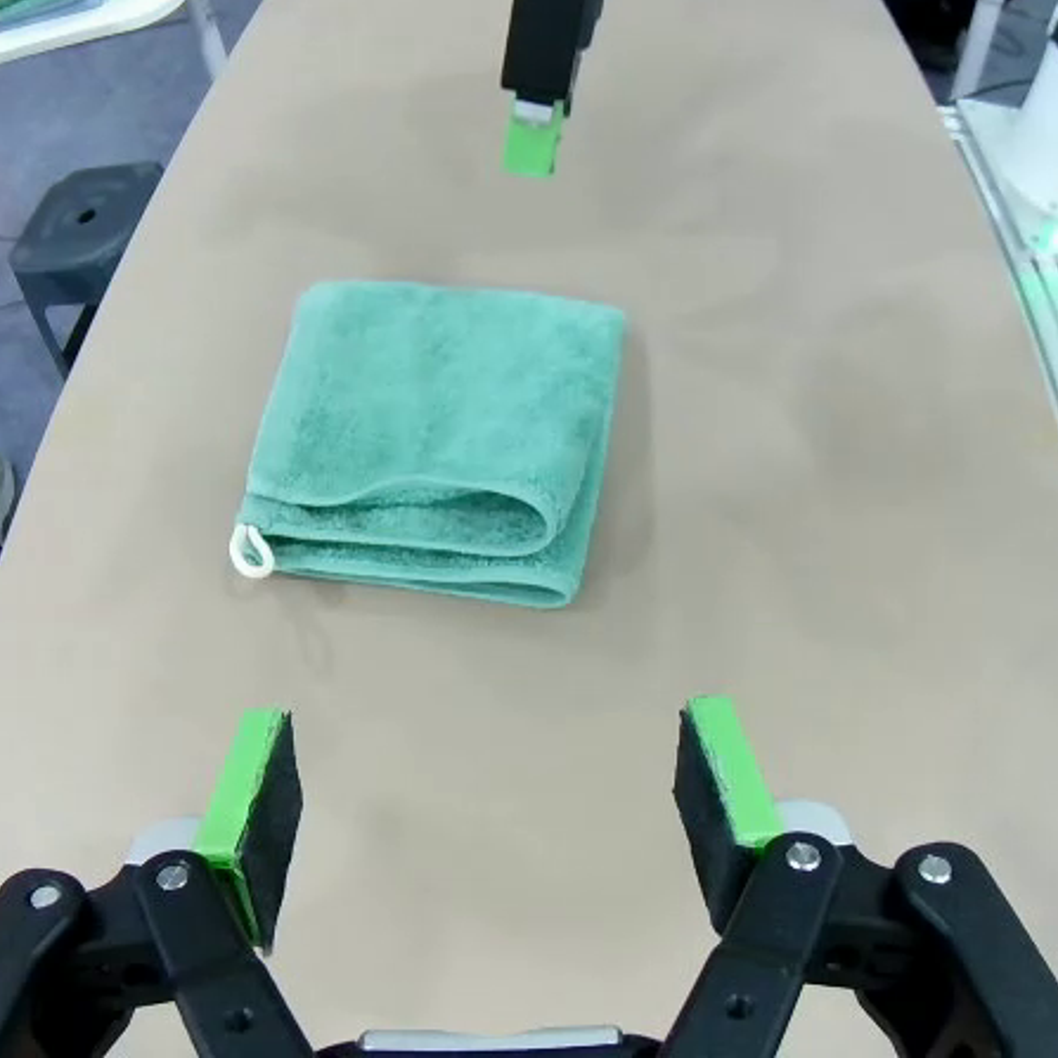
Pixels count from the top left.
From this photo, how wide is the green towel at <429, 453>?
approximately 17.7 centimetres
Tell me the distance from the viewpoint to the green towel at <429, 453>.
approximately 42.9 centimetres
